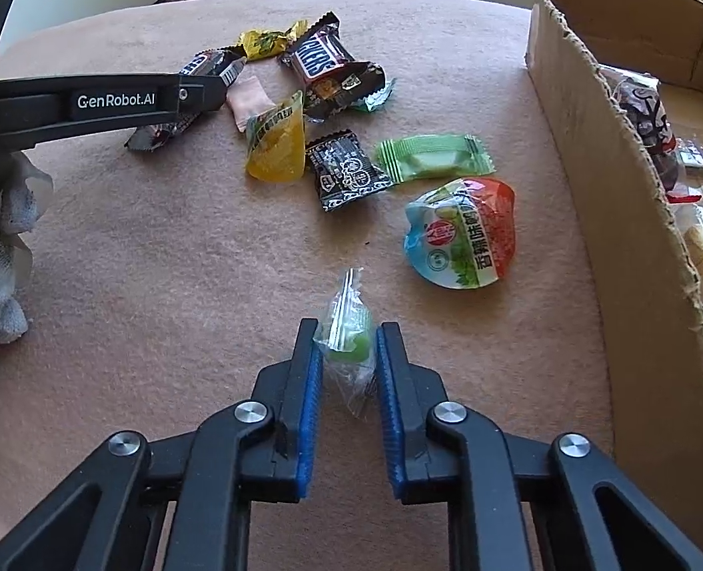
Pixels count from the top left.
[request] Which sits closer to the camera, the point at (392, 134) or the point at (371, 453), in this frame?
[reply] the point at (371, 453)
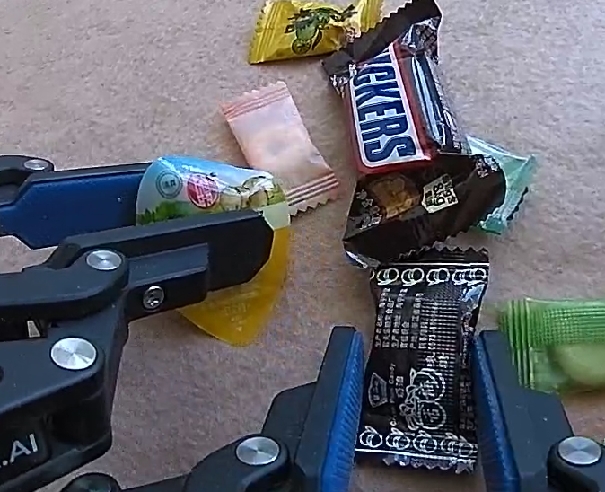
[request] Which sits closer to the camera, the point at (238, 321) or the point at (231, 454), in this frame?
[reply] the point at (231, 454)
